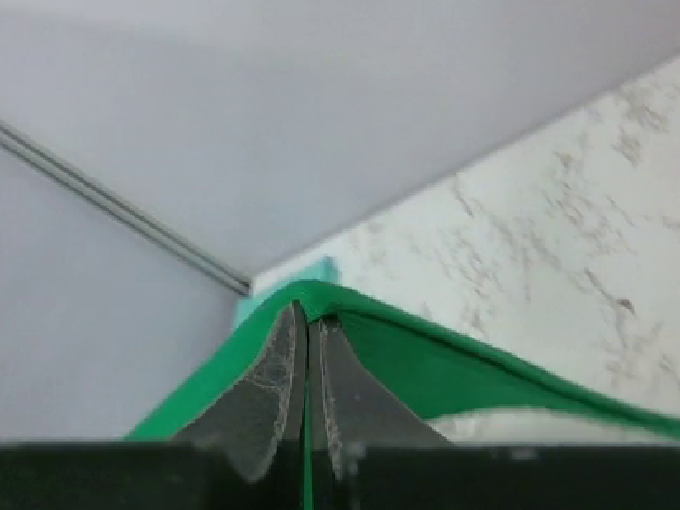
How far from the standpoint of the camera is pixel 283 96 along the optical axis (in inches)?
35.75

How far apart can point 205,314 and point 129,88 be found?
1.525ft

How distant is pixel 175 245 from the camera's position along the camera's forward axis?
1.20 m

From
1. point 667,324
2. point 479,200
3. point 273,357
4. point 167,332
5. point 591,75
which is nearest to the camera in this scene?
point 273,357

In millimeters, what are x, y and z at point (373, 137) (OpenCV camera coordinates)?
(49, -174, 953)

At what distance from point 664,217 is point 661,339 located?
0.460ft

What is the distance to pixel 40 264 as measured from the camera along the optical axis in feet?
3.32

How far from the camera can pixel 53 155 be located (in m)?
1.06

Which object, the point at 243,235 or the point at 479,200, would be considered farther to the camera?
the point at 243,235

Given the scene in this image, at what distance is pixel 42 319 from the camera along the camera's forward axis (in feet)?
3.24

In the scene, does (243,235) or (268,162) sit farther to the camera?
(243,235)

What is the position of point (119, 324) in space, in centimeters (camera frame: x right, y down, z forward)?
(-37.4, 11.7, 108.3)

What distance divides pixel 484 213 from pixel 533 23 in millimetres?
253

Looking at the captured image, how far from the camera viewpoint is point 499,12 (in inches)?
30.25

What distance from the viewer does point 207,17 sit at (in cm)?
81.8

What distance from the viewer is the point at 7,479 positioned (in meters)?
0.03

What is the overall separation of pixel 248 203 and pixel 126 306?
275 mm

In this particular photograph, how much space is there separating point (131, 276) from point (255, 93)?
16.77 inches

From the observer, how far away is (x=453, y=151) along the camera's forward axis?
37.65 inches

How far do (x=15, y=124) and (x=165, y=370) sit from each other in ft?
1.57

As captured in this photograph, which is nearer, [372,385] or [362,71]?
[372,385]

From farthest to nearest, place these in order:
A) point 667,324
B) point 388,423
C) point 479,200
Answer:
point 479,200, point 667,324, point 388,423

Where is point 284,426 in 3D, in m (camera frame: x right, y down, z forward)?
(-0.007, 0.022, 0.082)
